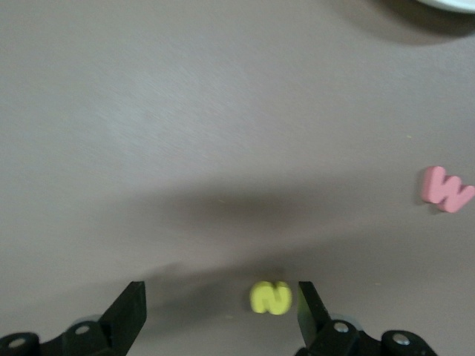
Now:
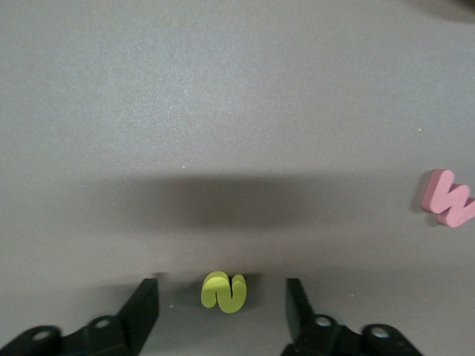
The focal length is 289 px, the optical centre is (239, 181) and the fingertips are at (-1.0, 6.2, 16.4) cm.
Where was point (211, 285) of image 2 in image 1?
[257, 292]
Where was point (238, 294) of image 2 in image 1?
[283, 299]
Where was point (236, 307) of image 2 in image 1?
[283, 309]
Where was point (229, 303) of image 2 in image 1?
[276, 306]
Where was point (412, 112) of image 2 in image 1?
[398, 118]
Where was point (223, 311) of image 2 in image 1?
[272, 313]
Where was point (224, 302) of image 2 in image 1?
[272, 306]
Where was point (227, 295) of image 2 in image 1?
[273, 300]
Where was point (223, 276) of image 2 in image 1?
[268, 285]
